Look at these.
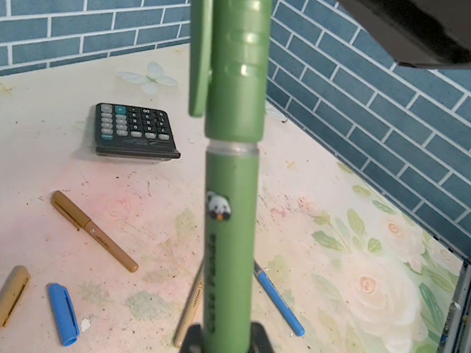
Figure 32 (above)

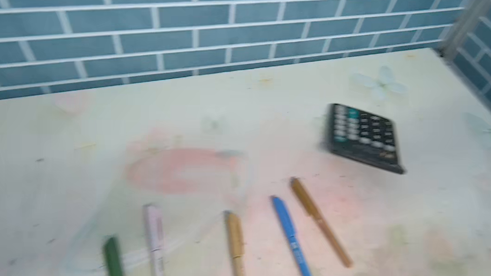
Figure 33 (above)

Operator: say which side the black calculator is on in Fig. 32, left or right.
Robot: left
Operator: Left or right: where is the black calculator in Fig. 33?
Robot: right
